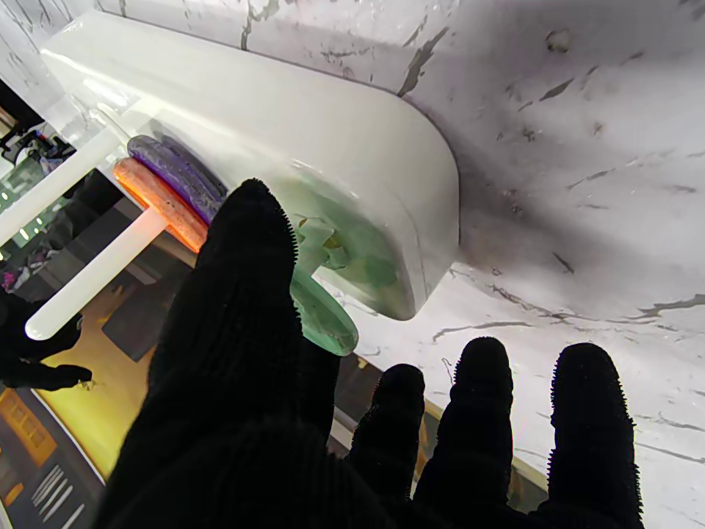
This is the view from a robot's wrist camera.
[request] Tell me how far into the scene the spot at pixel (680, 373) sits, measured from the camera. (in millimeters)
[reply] 125 mm
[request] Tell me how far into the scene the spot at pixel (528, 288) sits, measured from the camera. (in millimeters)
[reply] 145 mm
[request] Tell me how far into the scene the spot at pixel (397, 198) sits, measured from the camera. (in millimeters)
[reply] 103 mm
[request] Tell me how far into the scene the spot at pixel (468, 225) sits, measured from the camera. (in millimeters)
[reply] 138 mm
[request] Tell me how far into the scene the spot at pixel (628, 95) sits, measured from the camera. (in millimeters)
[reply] 74 mm
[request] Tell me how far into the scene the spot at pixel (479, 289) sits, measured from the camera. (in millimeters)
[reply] 169 mm
